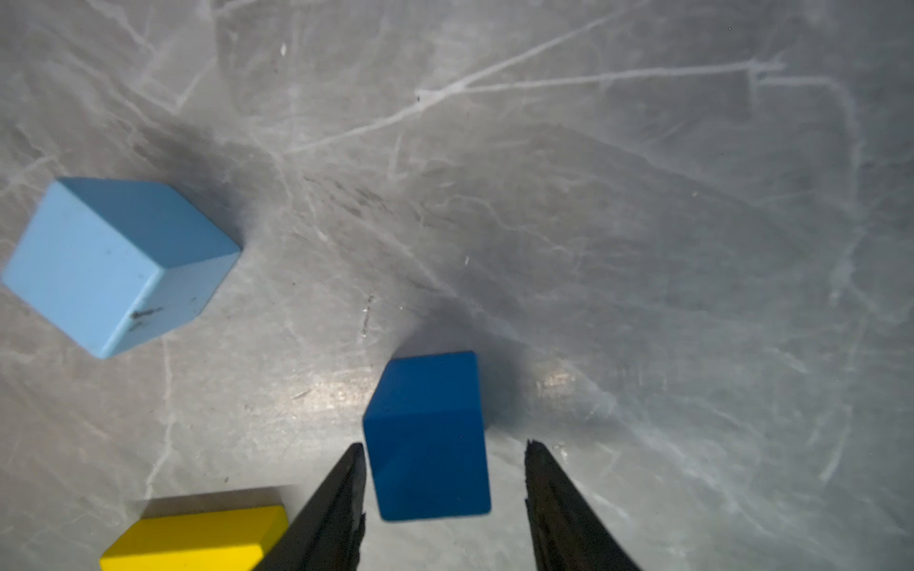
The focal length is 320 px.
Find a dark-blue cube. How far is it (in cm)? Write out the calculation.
Location: (423, 415)
Opposite edges: (366, 443), (483, 432)
Apparent size = sqrt((483 - 366)**2 + (443 - 432)**2) = 118 px
Actual size ~ 2.9 cm
Distance from the camera = focal length * actual size / apparent size = 320 * 2.9 / 118 = 7.9 cm
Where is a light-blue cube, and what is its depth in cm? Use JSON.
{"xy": [119, 264], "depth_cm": 7.5}
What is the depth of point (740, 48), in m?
0.086
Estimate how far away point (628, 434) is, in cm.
10.9
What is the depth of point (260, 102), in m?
0.094
